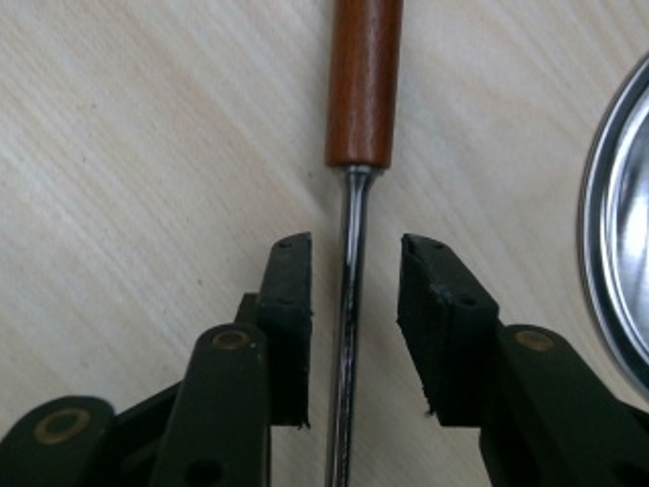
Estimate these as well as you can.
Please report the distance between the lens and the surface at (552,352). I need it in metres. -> About 0.069 metres
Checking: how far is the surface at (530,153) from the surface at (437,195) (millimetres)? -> About 32 millimetres
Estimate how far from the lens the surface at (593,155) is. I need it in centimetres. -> About 13.7 centimetres
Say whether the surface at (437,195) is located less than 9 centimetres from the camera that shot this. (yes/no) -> No
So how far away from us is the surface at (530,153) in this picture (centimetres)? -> About 13.5 centimetres
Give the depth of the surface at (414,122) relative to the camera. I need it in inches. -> About 5.1 inches
